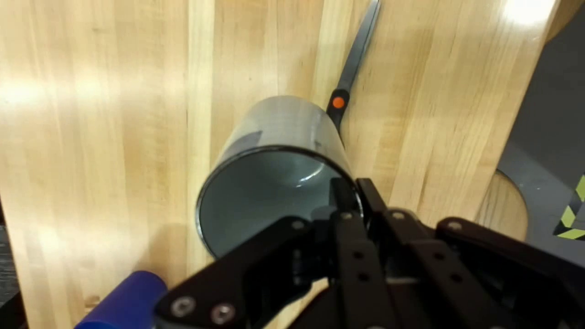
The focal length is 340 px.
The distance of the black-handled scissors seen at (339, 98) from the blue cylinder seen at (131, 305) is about 349 millimeters.
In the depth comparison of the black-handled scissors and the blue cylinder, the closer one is the black-handled scissors.
